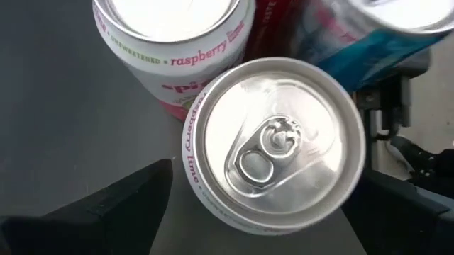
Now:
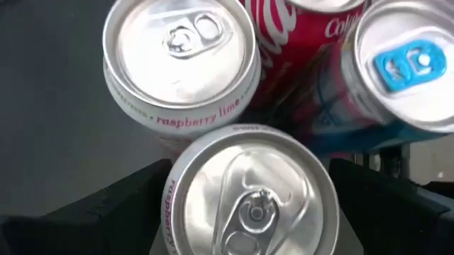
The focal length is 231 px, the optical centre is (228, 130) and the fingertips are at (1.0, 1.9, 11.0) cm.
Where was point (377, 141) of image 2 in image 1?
[367, 66]
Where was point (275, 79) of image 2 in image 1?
[263, 25]
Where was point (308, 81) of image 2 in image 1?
[292, 19]
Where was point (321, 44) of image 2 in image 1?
out of view
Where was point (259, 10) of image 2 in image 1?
out of view
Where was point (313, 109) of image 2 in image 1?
[300, 48]
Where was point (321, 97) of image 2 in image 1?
[305, 30]
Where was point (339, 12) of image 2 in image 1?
out of view
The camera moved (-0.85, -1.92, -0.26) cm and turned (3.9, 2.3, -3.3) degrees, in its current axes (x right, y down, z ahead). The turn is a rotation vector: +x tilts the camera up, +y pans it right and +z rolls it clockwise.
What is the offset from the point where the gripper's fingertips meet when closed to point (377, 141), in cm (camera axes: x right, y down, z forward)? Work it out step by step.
In image 1: (367, 66)
Lens distortion: small
Without the rotation = (367, 66) rotated by (-3.9, -2.3, 3.3) degrees = (356, 91)
Shift in y = 91 - 141 = -50 px
Pixels from centre = 91 - 130 = -39 px
Depth = (focal length * move down - pixels from centre * move ahead) / shift = (231 * (-1.92) - (-39) * (-0.26)) / (-50) = (-443.52 - 10.14) / (-50) = -453.66 / (-50) = 9.1 cm
Right of the camera = (x - centre x) * depth / focal length = (377 - 228) * 9.1 / 231 = 5.9 cm
Down from the camera = (y - centre y) * depth / focal length = (141 - 130) * 9.1 / 231 = 0.4 cm
Offset = (right, down, depth) - fingertips = (5.9, 0.4, 9.1) - (1.0, 1.9, 11.0) = (4.9, -1.5, -1.9) cm
Between the fingers? no
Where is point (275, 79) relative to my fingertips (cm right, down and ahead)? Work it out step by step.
In image 1: (263, 25)
Lens distortion: small
Without the rotation = (263, 25) rotated by (-3.9, -2.3, 3.3) degrees = (258, 46)
Shift in y = 46 - 79 = -33 px
Pixels from centre = 46 - 130 = -84 px
Depth = (focal length * move down - pixels from centre * move ahead) / shift = (231 * (-1.92) - (-84) * (-0.26)) / (-33) = (-443.52 - 21.84) / (-33) = -465.36 / (-33) = 14.1 cm
Right of the camera = (x - centre x) * depth / focal length = (275 - 228) * 14.1 / 231 = 2.9 cm
Down from the camera = (y - centre y) * depth / focal length = (79 - 130) * 14.1 / 231 = -3.1 cm
Offset = (right, down, depth) - fingertips = (2.9, -3.1, 14.1) - (1.0, 1.9, 11.0) = (1.9, -5.0, 3.1) cm
Between the fingers? no
